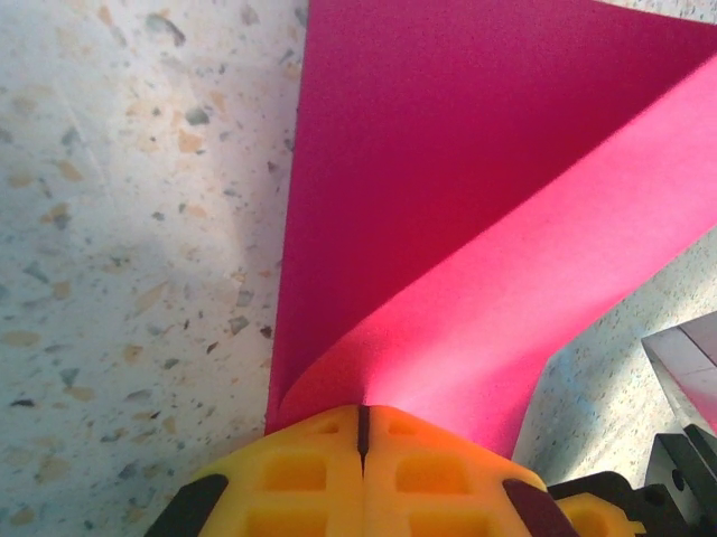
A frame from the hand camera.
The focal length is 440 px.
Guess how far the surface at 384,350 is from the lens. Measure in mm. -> 86 mm
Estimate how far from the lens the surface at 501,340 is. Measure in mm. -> 111 mm
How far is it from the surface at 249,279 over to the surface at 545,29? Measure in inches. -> 2.4 in
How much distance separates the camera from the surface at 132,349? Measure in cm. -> 6.1 cm
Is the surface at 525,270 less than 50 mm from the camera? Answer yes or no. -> no
